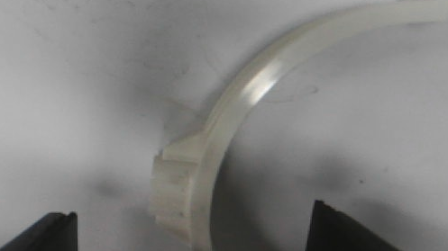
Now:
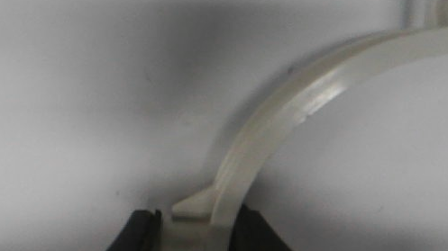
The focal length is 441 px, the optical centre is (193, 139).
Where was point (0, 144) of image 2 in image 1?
out of view
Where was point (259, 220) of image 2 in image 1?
on the gripper
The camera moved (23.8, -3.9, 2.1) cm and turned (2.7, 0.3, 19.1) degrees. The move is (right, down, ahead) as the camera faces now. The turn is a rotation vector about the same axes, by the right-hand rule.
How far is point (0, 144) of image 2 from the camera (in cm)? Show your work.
In image 1: out of view, so can't triangulate
Depth: about 13.1 cm
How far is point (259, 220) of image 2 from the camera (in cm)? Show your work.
In image 1: it moves with the camera, so can't triangulate
Depth: about 11.6 cm
